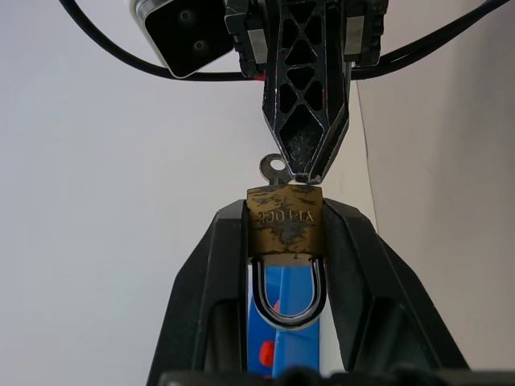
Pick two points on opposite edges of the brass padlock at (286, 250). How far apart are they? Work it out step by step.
Real size ≈ 4.8 cm
Endpoints: (284, 170), (289, 329)
Apparent size = √((289 - 284)² + (329 - 170)²) = 159 px
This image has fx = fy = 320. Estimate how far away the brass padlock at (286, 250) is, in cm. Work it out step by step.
Distance from the camera = focal length · real size / apparent size = 320 · 4.8 / 159 = 9.7 cm
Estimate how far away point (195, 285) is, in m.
0.06
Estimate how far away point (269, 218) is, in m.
0.09
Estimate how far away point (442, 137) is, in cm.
27.3
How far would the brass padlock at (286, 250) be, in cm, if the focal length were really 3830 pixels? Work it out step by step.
Distance from the camera = focal length · real size / apparent size = 3830 · 4.8 / 159 = 115.6 cm
